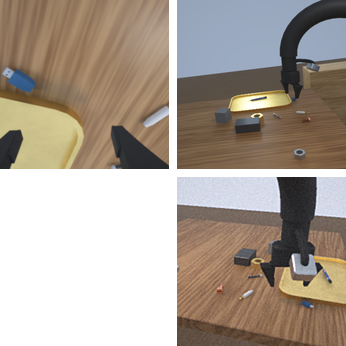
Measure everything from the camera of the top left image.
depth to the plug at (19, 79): 13.0 cm.
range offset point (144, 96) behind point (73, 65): 2.2 cm.
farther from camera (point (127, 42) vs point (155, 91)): Point (155, 91).
